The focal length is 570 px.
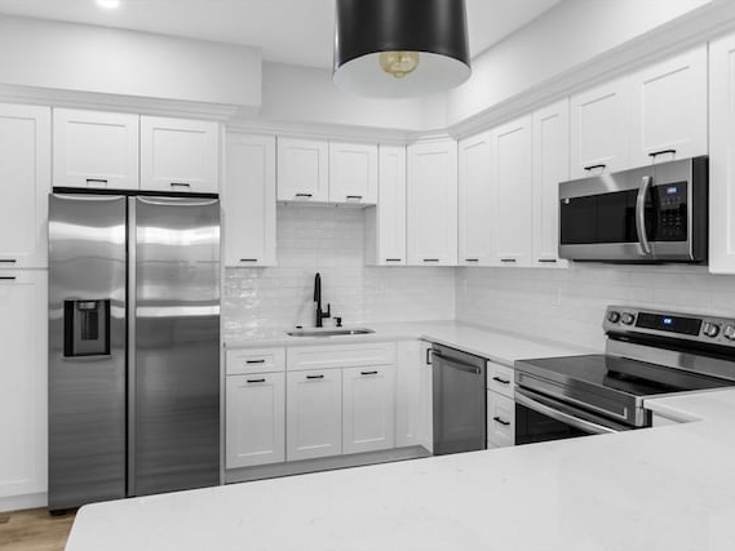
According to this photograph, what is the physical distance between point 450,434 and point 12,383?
261 cm

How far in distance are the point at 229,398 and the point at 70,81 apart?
208cm

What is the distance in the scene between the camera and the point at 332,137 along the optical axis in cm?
414

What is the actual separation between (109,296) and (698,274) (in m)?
3.05

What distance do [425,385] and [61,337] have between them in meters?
2.30

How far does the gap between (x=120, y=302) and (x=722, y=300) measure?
305cm

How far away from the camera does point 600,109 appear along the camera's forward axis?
9.48ft

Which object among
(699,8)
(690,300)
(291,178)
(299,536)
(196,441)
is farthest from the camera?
(291,178)

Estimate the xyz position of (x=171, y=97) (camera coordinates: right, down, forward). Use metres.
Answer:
(-1.18, -1.07, 3.37)

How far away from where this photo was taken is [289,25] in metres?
3.35

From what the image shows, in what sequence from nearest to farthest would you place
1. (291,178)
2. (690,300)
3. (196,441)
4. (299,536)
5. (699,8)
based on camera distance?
(299,536) < (699,8) < (690,300) < (196,441) < (291,178)

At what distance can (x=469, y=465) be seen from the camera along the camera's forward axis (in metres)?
1.41

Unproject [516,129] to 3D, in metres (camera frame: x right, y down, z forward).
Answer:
(0.93, -0.92, 3.58)

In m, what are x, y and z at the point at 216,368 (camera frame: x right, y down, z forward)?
(-0.90, 0.56, 3.37)

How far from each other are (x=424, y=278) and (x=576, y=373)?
7.14ft

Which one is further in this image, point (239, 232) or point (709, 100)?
point (239, 232)

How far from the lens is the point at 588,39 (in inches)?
111

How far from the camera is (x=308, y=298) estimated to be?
172 inches

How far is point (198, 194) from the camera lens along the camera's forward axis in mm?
3455

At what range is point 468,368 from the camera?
340cm

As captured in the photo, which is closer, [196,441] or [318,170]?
[196,441]

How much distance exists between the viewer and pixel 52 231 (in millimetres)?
3076

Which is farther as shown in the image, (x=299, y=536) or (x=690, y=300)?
(x=690, y=300)
